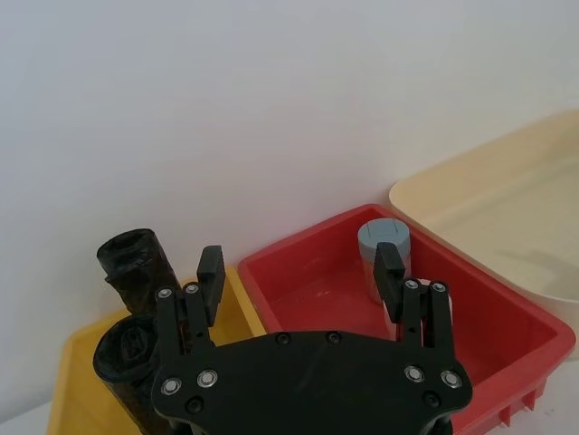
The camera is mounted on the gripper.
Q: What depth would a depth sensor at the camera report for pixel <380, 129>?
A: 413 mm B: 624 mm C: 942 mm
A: A
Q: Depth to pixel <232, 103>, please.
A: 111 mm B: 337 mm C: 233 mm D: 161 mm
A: B
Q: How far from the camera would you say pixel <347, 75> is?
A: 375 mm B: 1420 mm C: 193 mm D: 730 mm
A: A
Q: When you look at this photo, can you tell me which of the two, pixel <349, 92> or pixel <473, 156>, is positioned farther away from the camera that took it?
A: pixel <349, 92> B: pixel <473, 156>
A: B
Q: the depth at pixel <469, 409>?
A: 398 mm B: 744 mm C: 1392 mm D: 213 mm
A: D
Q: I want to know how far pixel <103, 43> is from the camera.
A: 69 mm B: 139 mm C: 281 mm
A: C
